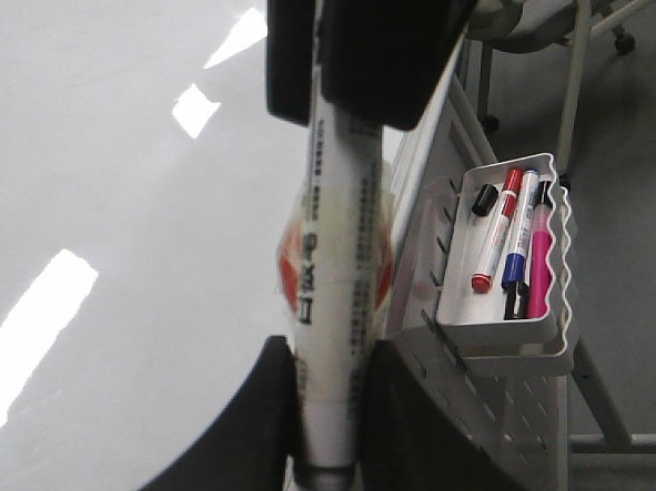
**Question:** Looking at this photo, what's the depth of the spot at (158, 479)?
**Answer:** 2.7 inches

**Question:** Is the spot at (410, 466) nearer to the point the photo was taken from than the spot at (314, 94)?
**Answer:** Yes

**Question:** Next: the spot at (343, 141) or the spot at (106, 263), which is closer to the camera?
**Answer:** The spot at (343, 141)

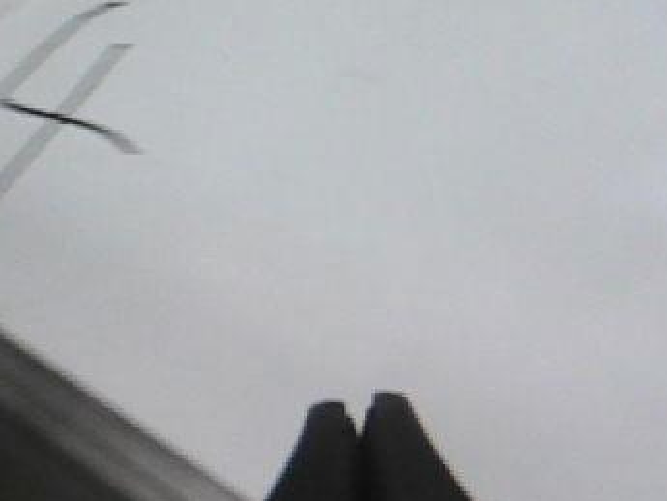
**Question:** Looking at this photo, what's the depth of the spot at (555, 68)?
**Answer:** 11.6 inches

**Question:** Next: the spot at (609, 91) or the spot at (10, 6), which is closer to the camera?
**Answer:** The spot at (609, 91)

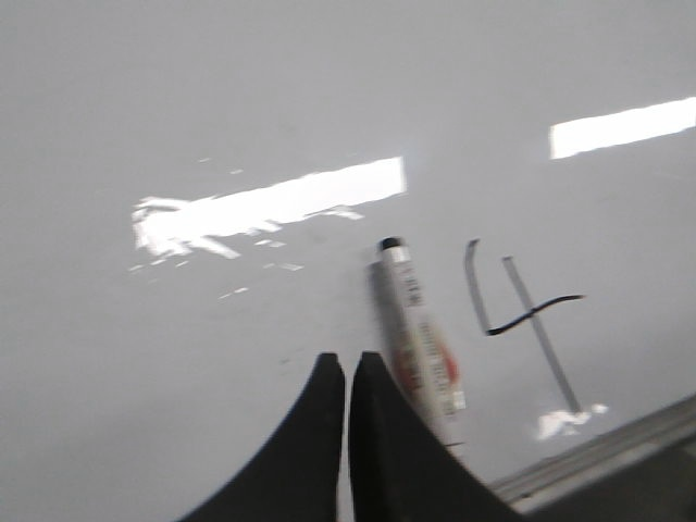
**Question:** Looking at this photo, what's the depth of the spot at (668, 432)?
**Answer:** 11.9 inches

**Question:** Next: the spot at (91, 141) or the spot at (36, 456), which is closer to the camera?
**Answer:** The spot at (36, 456)

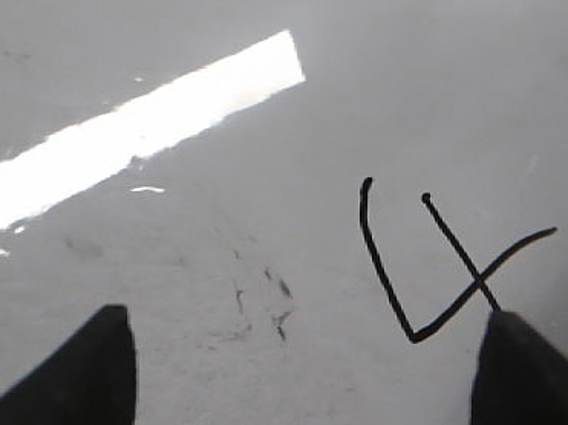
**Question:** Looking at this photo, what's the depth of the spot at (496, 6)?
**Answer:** 12.5 inches

